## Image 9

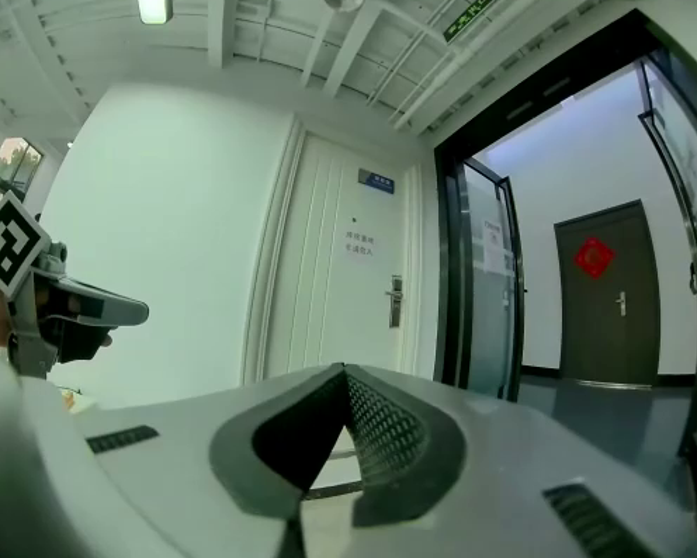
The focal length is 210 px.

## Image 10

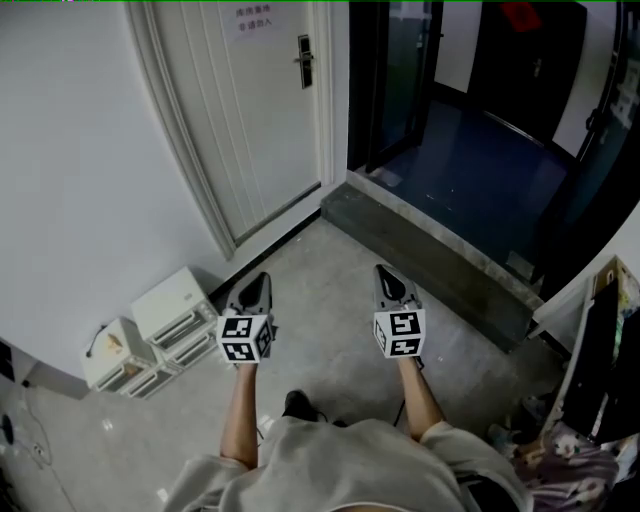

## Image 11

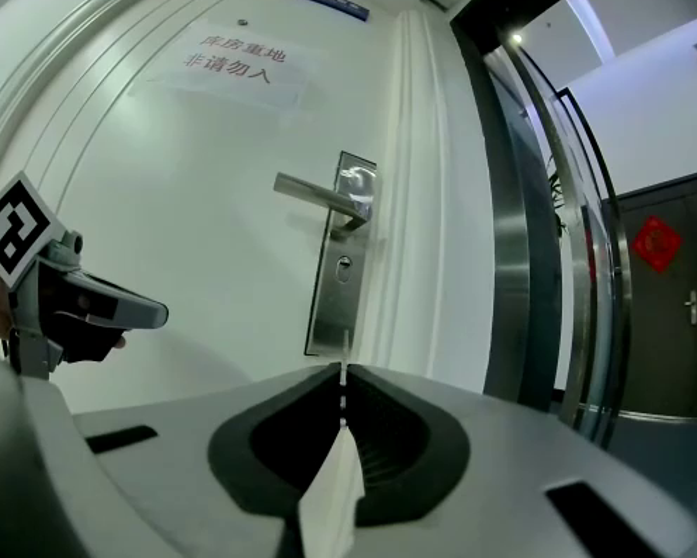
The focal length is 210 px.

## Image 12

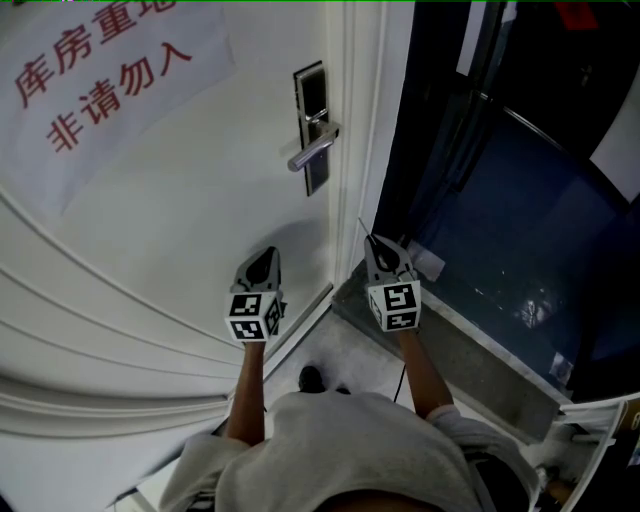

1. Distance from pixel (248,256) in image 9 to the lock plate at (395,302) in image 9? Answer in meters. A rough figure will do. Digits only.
0.9
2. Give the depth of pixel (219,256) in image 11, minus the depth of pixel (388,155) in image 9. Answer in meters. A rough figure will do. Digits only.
-1.2
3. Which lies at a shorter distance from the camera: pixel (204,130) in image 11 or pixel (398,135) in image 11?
pixel (204,130) in image 11
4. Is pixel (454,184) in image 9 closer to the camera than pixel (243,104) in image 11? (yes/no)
no
